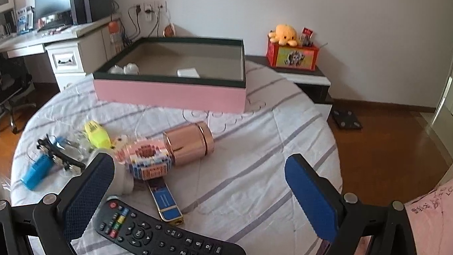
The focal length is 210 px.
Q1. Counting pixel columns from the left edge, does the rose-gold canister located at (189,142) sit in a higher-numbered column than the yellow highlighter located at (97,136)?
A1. yes

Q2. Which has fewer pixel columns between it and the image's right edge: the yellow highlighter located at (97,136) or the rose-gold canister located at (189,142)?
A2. the rose-gold canister

